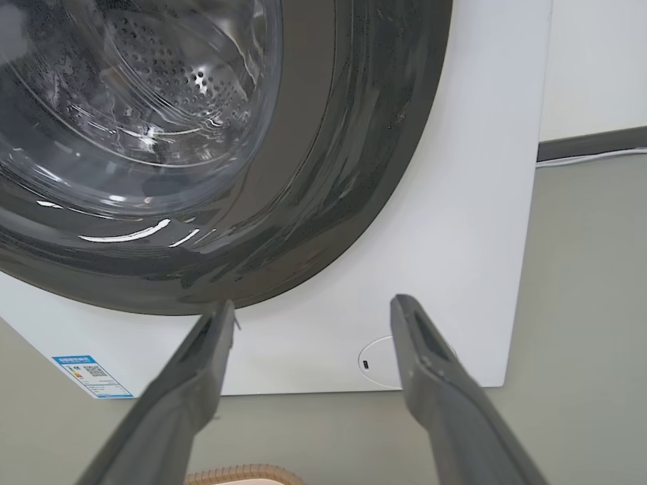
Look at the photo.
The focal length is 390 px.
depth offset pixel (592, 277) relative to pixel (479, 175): 31 centimetres.
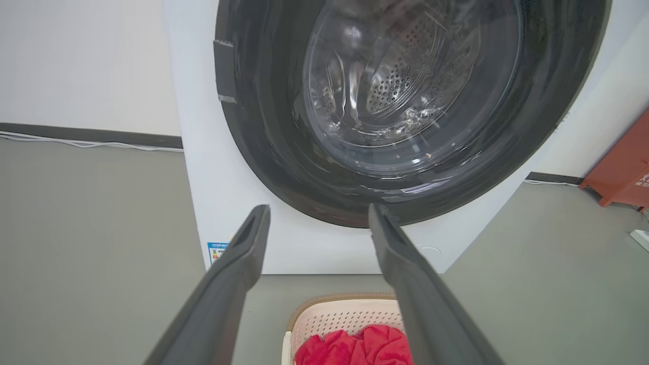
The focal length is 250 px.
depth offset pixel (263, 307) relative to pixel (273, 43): 26 centimetres.
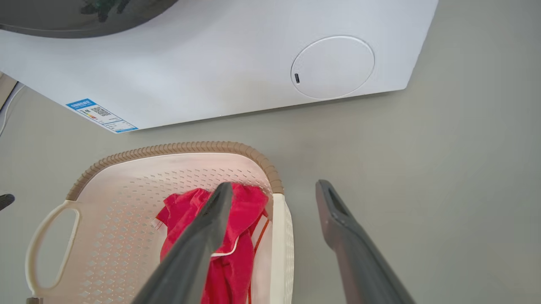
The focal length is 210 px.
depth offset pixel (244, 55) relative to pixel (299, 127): -10 centimetres.
